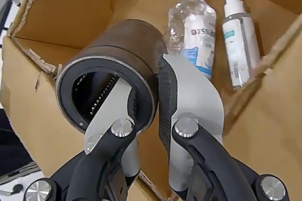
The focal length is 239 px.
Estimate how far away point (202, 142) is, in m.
0.082
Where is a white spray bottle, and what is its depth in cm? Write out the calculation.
Location: (237, 44)
Endpoints: (224, 37), (255, 32)
Size in pixels = sqrt((255 - 224)**2 + (37 - 32)**2) = 31 px
True size ~ 3.9 cm
Distance from the camera = focal length * true size / size in pixels = 239 * 3.9 / 31 = 30.1 cm
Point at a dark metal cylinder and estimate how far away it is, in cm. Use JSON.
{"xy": [117, 57], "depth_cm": 11.5}
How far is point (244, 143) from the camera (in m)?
0.175
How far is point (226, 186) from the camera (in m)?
0.069
